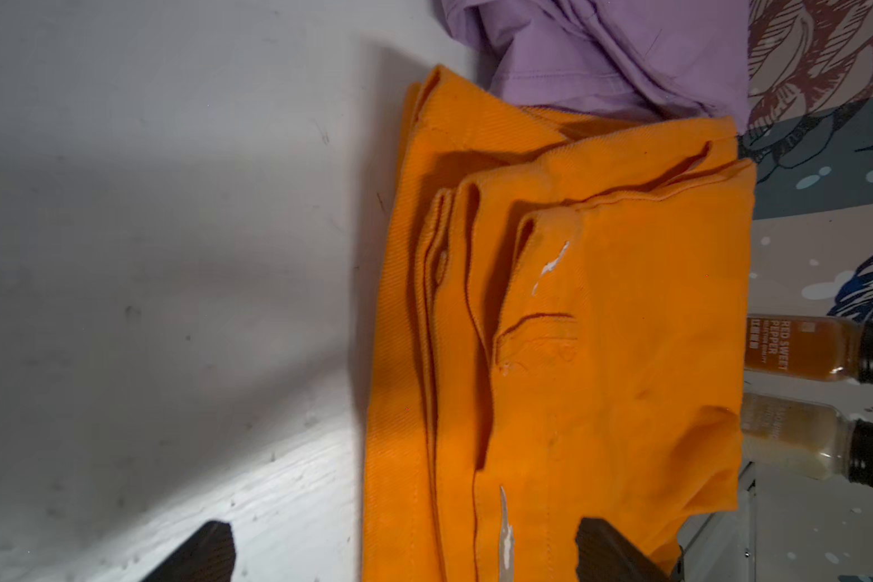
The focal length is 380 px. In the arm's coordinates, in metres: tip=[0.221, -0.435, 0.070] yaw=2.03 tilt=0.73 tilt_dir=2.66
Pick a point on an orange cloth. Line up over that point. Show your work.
Orange cloth: at (560, 354)
Where the gripper would land: (322, 457)
Error right in the picture ≈ 0.097 m
Error up in the picture ≈ 0.032 m
Picture right, in the arm's axes = (cos(yaw), sin(yaw)) = (cos(2.03), sin(2.03)) = (-0.443, 0.896)
Picture up, in the arm's axes = (-sin(yaw), cos(yaw)) = (-0.896, -0.443)
Move = error right * picture right + error up * picture up = 0.097 * (-0.443, 0.896) + 0.032 * (-0.896, -0.443) = (-0.072, 0.073) m
Target = tip + move = (0.221, -0.435) + (-0.072, 0.073) = (0.149, -0.362) m
Length of the move = sqrt((-0.072)^2 + 0.073^2) = 0.103 m
Already lined up (within 0.02 m)? 0.103 >= 0.02, so no
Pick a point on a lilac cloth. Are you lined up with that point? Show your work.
Lilac cloth: at (645, 57)
Where the gripper would land: (322, 457)
Error right in the picture ≈ 0.175 m
Error up in the picture ≈ 0.177 m
Picture right, in the arm's axes = (cos(yaw), sin(yaw)) = (cos(2.03), sin(2.03)) = (-0.443, 0.896)
Picture up, in the arm's axes = (-sin(yaw), cos(yaw)) = (-0.896, -0.443)
Move = error right * picture right + error up * picture up = 0.175 * (-0.443, 0.896) + 0.177 * (-0.896, -0.443) = (-0.236, 0.078) m
Target = tip + move = (0.221, -0.435) + (-0.236, 0.078) = (-0.015, -0.357) m
Length of the move = sqrt((-0.236)^2 + 0.078^2) = 0.249 m
Lined up (within 0.02 m)? 0.249 >= 0.02, so no
